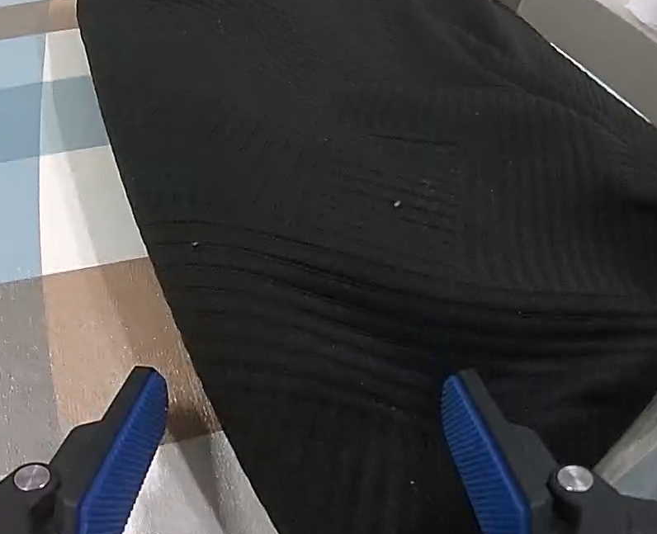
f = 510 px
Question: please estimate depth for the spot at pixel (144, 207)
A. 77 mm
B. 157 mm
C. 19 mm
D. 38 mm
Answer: B

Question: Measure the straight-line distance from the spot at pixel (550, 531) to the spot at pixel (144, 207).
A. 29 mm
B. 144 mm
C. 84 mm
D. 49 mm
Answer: B

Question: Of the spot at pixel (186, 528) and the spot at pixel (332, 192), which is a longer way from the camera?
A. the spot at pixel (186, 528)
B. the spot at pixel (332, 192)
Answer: B

